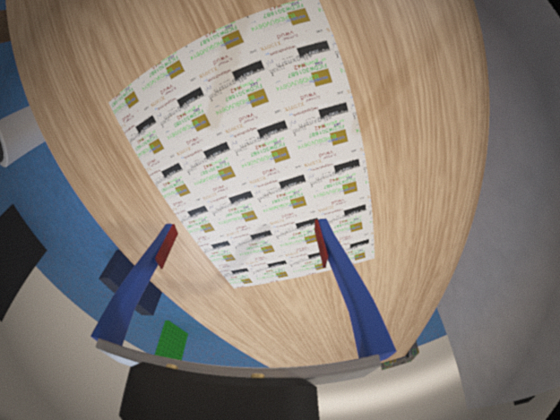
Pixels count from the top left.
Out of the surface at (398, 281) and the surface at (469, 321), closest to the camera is the surface at (398, 281).
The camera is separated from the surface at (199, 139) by 17.6 cm.
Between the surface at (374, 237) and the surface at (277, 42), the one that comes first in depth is the surface at (277, 42).
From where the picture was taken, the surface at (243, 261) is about 27.2 cm away.
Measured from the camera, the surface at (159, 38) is 11.8 cm away.
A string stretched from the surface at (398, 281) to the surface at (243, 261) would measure 25.2 cm.
